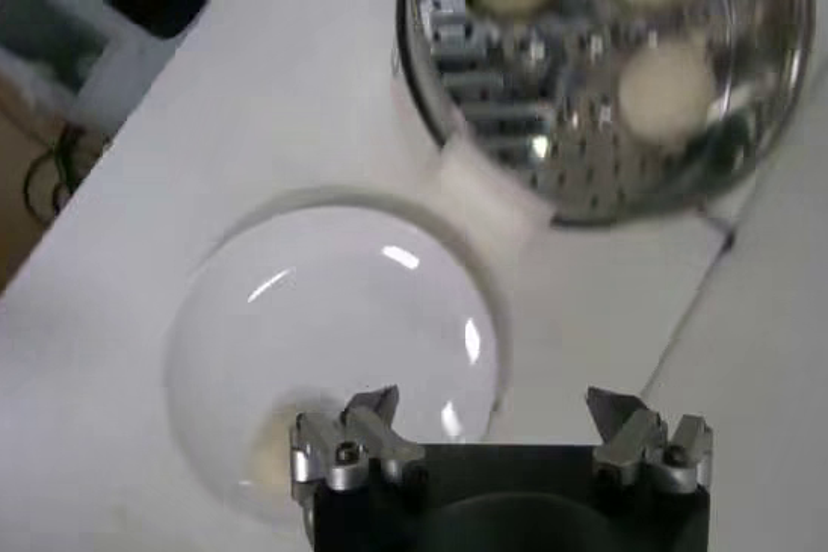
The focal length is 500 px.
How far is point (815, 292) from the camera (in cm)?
61.5
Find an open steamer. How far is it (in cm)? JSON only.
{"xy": [617, 105], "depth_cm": 39.0}
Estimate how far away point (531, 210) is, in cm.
32.3
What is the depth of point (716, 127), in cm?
35.5
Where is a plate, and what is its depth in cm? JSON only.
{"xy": [345, 348], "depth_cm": 48.9}
